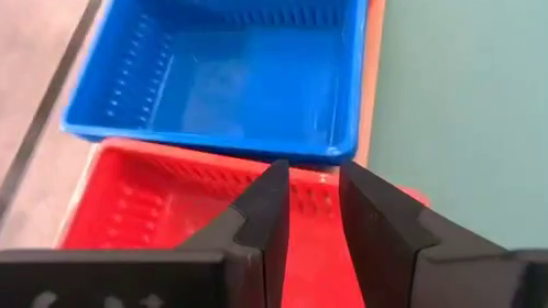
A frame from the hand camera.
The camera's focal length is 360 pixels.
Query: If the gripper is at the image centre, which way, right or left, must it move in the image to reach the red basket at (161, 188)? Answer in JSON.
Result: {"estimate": "left"}
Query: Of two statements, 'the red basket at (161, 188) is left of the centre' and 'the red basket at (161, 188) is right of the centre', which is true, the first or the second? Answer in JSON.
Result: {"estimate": "the first"}
